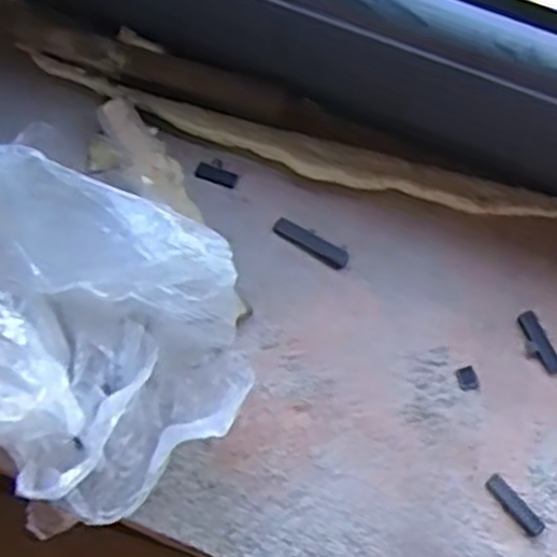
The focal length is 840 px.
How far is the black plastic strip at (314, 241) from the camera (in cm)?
43.6
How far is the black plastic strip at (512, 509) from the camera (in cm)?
39.3
